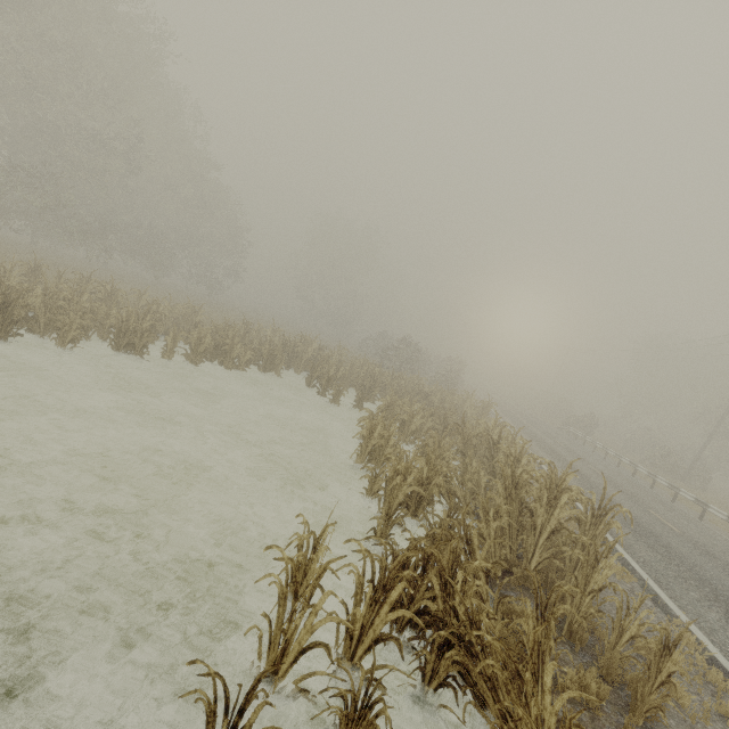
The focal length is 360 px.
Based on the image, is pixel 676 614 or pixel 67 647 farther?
pixel 676 614

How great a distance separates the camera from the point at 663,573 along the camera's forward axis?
8258mm

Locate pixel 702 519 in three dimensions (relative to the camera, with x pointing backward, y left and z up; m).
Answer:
(-16.67, -15.45, -7.11)

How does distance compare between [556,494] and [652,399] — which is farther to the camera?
[652,399]

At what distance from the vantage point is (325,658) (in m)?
4.43

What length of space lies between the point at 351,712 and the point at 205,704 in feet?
4.32

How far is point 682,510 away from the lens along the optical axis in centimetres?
1675

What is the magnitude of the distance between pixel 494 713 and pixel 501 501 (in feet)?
11.3

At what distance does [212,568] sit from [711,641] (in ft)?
27.0

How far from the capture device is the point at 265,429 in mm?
11102

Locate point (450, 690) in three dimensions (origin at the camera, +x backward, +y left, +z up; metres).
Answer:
(-4.28, -1.01, -3.83)

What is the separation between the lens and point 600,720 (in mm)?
3977

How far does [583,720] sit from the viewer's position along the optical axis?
3.91 m

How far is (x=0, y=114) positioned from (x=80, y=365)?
2238 centimetres

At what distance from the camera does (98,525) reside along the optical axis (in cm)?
521

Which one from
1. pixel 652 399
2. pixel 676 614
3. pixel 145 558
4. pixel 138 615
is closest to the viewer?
pixel 138 615

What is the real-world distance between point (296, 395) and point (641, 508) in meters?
14.1

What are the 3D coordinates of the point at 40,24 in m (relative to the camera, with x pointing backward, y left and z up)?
(-16.81, 14.95, 15.68)

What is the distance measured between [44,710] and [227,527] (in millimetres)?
3082

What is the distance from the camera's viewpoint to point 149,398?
10.4m

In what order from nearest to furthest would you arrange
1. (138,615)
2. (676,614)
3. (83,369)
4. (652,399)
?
(138,615) → (676,614) → (83,369) → (652,399)

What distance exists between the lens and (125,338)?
38.0 feet

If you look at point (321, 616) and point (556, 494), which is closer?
point (321, 616)
